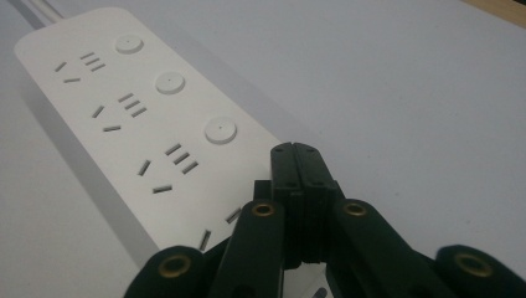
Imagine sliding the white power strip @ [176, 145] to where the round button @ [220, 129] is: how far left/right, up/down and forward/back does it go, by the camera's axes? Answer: Right 0.019 m; up 0.008 m; forward 0.004 m
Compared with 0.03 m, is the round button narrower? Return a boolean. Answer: True
